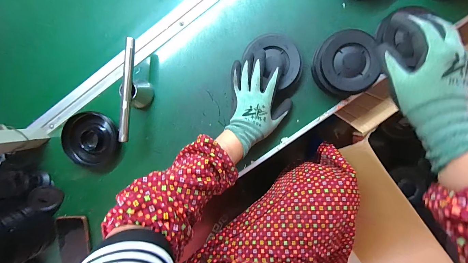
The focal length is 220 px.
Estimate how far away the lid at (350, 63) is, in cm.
43.7
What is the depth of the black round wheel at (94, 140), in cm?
50.0
